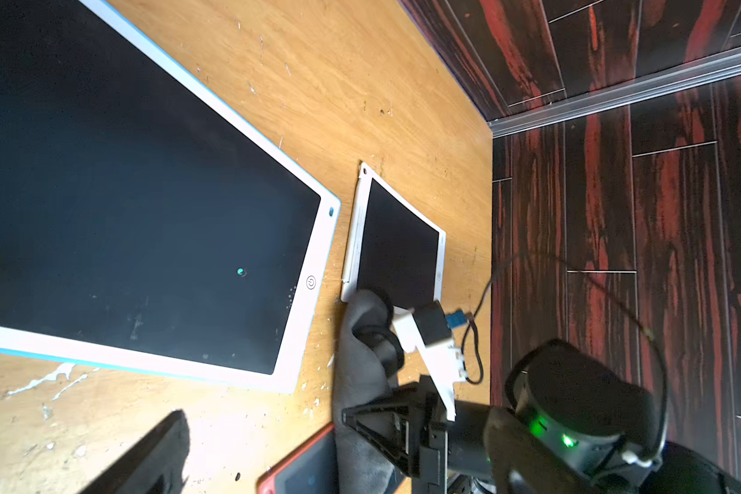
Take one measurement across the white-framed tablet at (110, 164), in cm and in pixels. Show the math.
Physical size ≈ 20.1 cm
Edge pixels: (83, 363), (130, 23)
Size in pixels = √((130 − 83)² + (363 − 23)²) = 343 px
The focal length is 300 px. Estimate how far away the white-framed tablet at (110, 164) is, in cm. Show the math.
Depth = focal length × physical size ÷ size in pixels = 300 × 20.1 ÷ 343 = 17.6 cm
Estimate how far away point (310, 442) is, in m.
0.300
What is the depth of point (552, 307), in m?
0.689
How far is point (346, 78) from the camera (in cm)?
36.0
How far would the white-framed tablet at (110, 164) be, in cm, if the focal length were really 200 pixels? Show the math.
Depth = focal length × physical size ÷ size in pixels = 200 × 20.1 ÷ 343 = 11.7 cm
